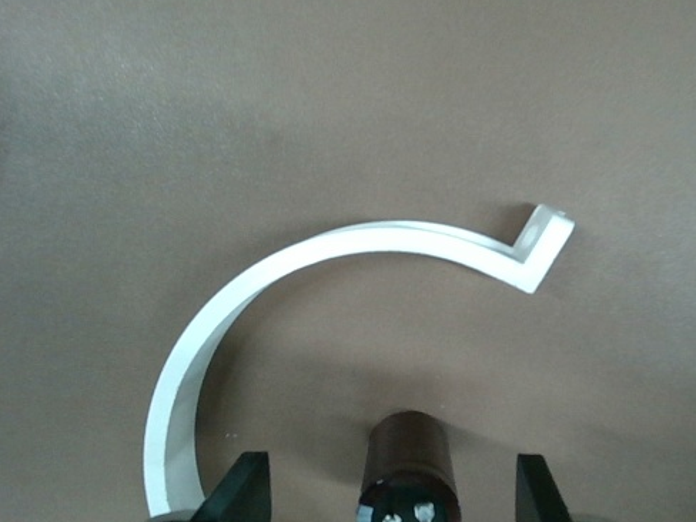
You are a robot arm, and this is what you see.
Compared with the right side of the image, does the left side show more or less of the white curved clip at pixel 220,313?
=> More.
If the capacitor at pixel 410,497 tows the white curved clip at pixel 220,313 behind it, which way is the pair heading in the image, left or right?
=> Right.
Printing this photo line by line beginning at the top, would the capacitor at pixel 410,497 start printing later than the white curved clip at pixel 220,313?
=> Yes.
